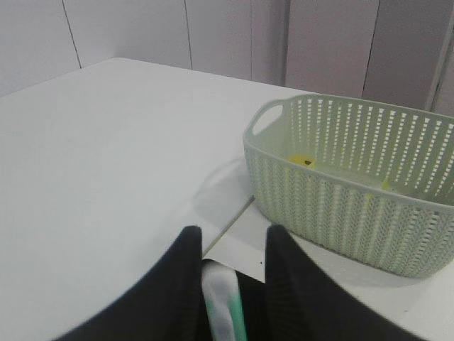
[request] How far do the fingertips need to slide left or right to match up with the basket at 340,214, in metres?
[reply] Right 0.090 metres.
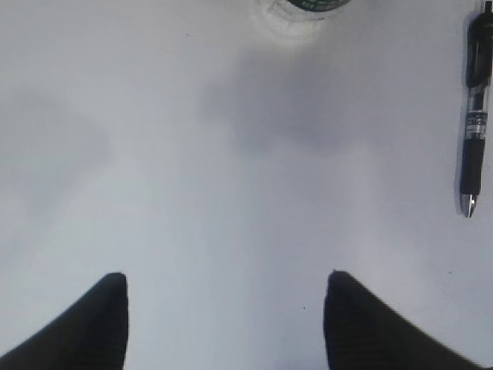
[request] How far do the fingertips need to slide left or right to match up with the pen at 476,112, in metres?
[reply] Right 0.172 metres.
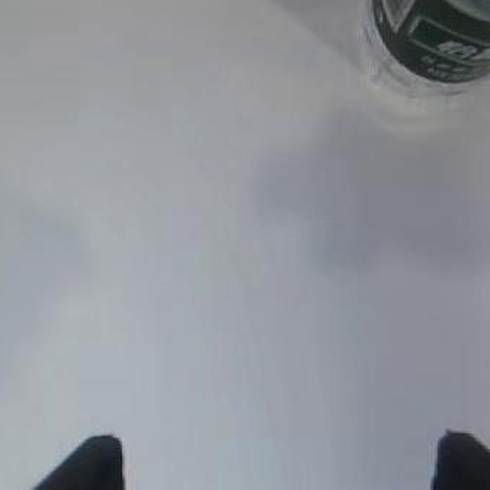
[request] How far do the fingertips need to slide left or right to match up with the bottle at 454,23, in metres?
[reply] Right 0.052 metres.
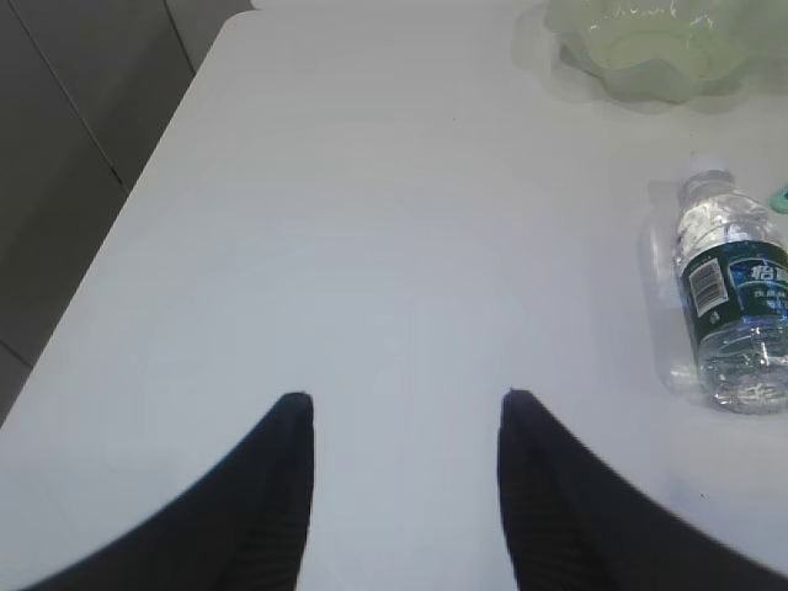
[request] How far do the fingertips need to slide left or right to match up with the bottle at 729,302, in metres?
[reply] Right 0.181 metres.
